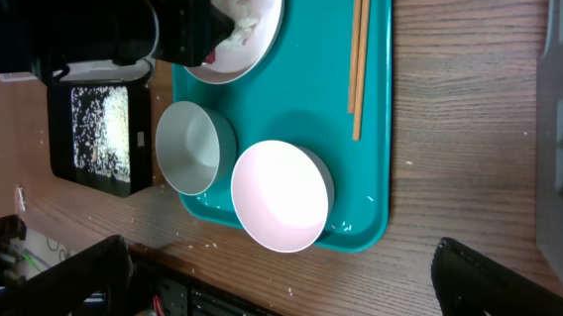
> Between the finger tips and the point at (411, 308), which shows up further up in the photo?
the finger tips
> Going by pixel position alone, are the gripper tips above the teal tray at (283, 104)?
no
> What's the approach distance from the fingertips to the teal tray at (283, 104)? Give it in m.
0.289
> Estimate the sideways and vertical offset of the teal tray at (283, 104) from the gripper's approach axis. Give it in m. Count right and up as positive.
(0.003, -0.052)
